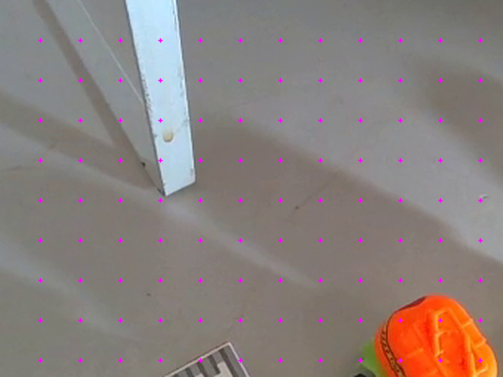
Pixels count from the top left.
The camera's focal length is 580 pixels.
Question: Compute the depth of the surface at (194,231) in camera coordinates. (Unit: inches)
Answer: 7.7 inches

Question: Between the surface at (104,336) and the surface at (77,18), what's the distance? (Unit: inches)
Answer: 5.1 inches

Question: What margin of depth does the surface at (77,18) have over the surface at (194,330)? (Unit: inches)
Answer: 2.3 inches

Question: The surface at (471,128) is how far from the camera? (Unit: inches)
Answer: 8.8 inches

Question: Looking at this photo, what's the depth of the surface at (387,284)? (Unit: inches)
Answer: 7.5 inches

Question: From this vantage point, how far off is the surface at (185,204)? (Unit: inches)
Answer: 7.8 inches

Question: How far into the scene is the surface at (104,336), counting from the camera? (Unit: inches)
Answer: 6.9 inches

